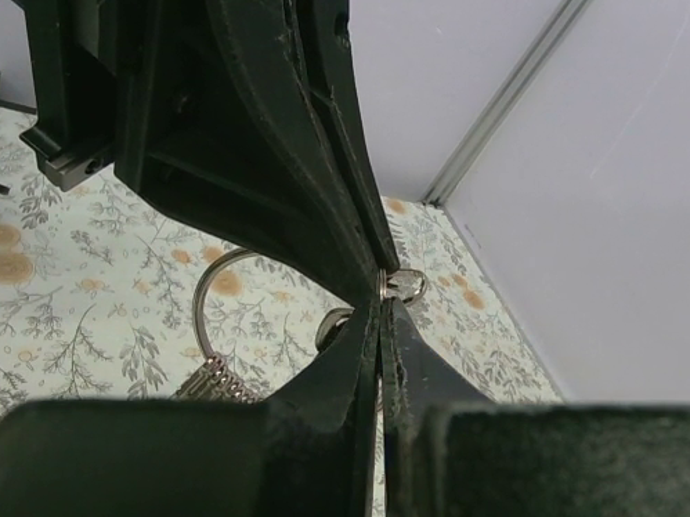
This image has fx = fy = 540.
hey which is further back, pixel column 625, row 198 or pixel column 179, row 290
pixel column 625, row 198
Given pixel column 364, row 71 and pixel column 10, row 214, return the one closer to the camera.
pixel column 10, row 214
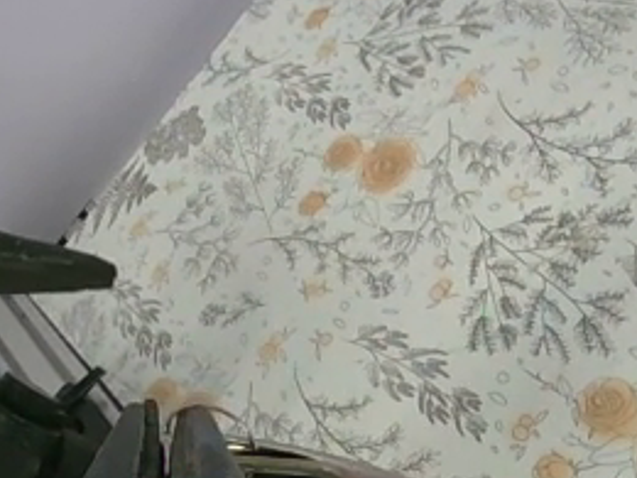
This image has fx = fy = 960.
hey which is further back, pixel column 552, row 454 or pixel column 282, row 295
pixel column 282, row 295
